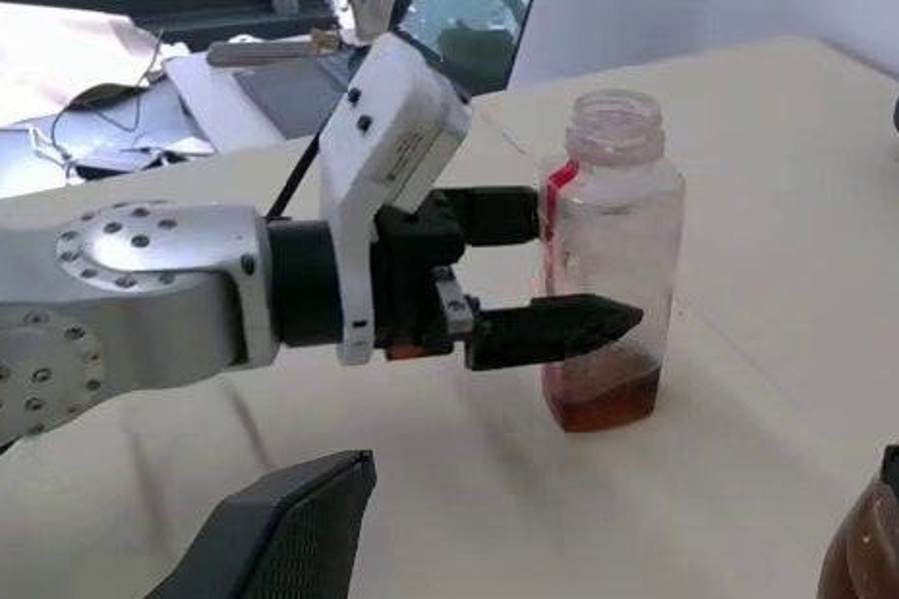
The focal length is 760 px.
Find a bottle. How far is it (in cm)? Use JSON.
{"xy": [613, 198], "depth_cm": 30.7}
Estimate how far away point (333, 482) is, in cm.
8.8
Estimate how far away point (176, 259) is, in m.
0.26
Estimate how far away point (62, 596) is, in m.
0.31
